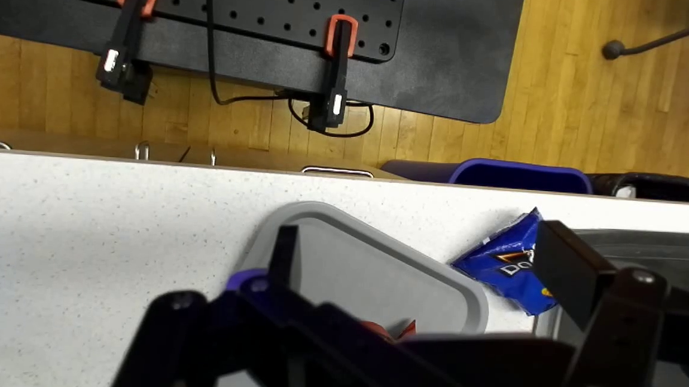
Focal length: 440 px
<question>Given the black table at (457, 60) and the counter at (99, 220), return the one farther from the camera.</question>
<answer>Depth comparison of the black table at (457, 60) and the counter at (99, 220): the farther is the black table.</answer>
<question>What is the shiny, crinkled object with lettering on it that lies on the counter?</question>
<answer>It is a bag of Doritos chips.</answer>
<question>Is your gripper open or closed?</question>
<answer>My gripper is open, with its black fingers spread wide apart.</answer>
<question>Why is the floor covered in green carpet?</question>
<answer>The floor isn't carpeted in green; it is made of yellowish-brown wood boards.</answer>
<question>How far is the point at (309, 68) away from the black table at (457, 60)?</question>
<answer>The estimated distance from the black table at (457, 60) to the point at (309, 68) is 16.9 centimetres.</answer>
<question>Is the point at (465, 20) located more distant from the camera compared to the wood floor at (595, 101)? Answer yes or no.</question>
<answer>no</answer>
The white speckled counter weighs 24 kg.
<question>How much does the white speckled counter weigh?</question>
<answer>The white speckled counter weighs 24 kg.</answer>
